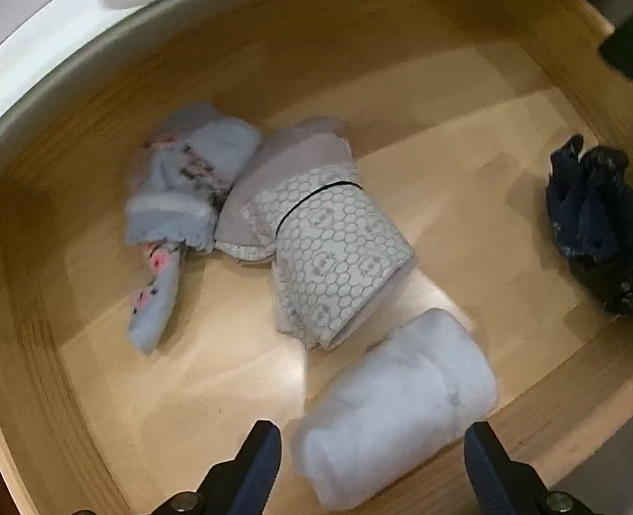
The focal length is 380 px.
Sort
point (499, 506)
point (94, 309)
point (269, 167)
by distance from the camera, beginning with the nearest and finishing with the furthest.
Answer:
1. point (499, 506)
2. point (269, 167)
3. point (94, 309)

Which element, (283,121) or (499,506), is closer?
(499,506)

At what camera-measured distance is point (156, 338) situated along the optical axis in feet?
0.537

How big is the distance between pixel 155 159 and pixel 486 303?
0.175 metres

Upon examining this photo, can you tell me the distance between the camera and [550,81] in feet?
0.683

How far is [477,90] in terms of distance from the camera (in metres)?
0.206

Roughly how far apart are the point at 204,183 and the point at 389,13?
0.181 meters

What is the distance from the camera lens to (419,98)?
20.6 centimetres

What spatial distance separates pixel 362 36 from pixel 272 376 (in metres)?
0.216

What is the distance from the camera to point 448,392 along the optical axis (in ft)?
0.397

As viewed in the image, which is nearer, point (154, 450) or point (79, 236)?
point (154, 450)

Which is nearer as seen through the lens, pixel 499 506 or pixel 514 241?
pixel 499 506

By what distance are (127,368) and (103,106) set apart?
0.162m

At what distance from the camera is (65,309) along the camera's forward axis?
0.624 ft

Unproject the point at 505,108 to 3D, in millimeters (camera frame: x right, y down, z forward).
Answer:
(112, -99, 202)

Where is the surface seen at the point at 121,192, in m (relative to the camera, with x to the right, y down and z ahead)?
(-0.119, -0.043, 0.205)

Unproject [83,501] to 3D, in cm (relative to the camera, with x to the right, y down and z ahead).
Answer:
(-12.7, 11.4, 13.5)

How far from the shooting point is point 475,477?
0.087 m

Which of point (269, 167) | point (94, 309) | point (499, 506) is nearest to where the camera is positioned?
point (499, 506)

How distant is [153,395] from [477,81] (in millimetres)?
264

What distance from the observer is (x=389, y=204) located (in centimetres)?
19.0

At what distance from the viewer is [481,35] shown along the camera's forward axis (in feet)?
0.721

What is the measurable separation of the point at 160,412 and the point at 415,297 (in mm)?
144
